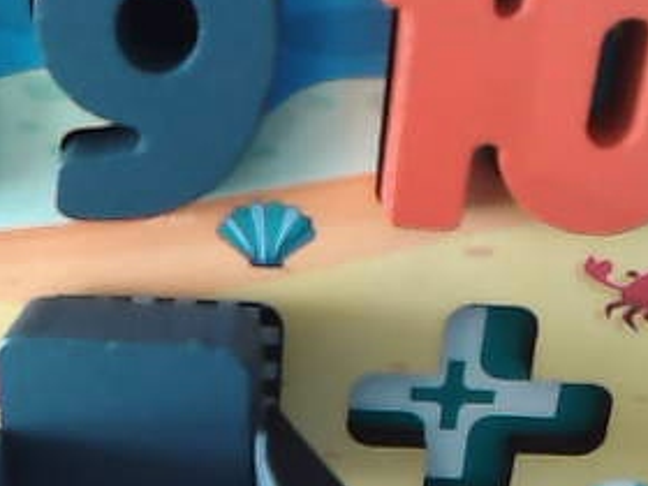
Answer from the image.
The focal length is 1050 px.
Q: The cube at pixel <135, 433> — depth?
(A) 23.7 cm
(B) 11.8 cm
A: (B) 11.8 cm
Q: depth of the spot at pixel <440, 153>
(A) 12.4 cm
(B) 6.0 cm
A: (A) 12.4 cm
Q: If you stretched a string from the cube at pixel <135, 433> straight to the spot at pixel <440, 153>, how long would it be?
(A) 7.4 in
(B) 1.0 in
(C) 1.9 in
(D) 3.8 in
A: (C) 1.9 in
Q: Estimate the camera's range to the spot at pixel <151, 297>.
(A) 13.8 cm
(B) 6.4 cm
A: (A) 13.8 cm
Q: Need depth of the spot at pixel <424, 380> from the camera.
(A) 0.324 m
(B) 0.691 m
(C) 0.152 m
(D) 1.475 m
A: (C) 0.152 m
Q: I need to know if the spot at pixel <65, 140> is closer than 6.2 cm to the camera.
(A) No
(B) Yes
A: (A) No
